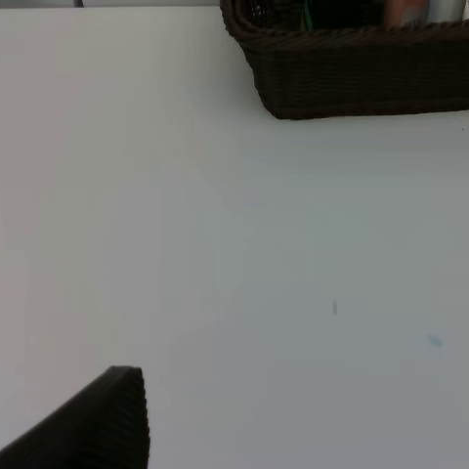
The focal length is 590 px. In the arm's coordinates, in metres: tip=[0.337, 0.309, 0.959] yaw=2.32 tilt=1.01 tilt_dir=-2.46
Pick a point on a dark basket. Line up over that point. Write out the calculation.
Dark basket: pixel (394, 73)
Going straight down, the gripper lands: below the image
Error right in the image ≈ 0.090 m
Error up in the image ≈ 0.342 m
Image right, in the arm's axes = (cos(yaw), sin(yaw)) = (cos(2.32), sin(2.32)) = (-0.681, 0.732)
Image up, in the arm's axes = (-sin(yaw), cos(yaw)) = (-0.732, -0.681)
Move = error right × image right + error up × image up = 0.090 × (-0.681, 0.732) + 0.342 × (-0.732, -0.681) = (-0.312, -0.167) m
New position = tip + move = (0.337, 0.309) + (-0.312, -0.167) = (0.025, 0.142) m
Distance to move = √((-0.312)² + (-0.167)²) = 0.354 m
Lined up before moving (within 0.02 m)? 0.354 ≥ 0.02, so no
